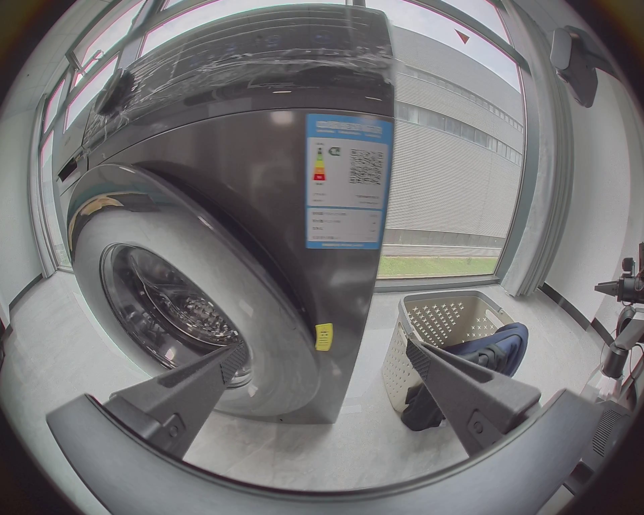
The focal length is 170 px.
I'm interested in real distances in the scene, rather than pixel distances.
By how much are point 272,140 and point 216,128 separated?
49 mm

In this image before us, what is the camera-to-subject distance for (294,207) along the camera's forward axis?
138 mm

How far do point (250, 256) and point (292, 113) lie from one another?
0.110 meters

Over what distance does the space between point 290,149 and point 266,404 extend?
0.358 metres

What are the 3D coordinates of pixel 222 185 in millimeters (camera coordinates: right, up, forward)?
(-82, 60, 127)

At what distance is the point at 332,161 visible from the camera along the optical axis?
0.401ft

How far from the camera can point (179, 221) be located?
103 mm

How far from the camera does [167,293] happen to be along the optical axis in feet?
0.975

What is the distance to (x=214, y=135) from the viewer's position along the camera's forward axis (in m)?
0.108

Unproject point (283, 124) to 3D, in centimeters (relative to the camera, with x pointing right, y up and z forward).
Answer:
(-2.8, 9.8, 10.8)

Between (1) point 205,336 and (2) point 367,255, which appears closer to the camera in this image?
(2) point 367,255

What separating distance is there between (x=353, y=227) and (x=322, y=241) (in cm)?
2.9

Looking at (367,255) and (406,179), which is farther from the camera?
(406,179)

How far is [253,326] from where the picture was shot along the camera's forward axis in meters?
0.151

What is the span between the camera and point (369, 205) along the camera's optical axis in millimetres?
138

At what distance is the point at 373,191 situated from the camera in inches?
5.25

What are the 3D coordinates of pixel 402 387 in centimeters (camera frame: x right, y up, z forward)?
(23.4, -37.7, 40.6)

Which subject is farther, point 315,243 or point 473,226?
point 473,226

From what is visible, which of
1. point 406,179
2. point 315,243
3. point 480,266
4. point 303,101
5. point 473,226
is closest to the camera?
point 303,101

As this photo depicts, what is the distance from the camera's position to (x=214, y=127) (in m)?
0.105

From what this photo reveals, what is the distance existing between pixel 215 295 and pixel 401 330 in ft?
1.553

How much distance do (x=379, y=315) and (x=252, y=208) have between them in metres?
0.917

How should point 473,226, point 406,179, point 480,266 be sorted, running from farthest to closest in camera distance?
point 480,266 > point 473,226 > point 406,179
